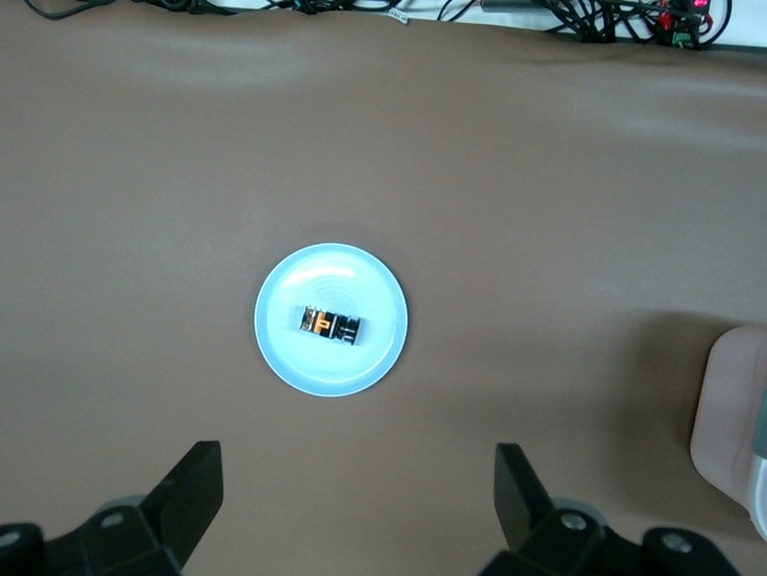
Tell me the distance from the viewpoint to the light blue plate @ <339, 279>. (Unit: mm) 575 mm
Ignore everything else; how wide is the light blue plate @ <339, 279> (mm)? 186 mm
